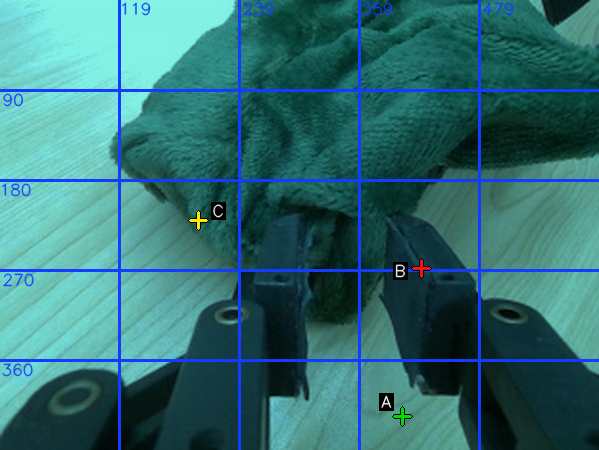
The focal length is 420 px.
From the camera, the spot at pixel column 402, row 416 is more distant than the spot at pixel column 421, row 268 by 0.06m.
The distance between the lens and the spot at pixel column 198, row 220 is 0.10m.
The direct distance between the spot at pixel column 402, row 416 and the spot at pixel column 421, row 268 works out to 0.08m.
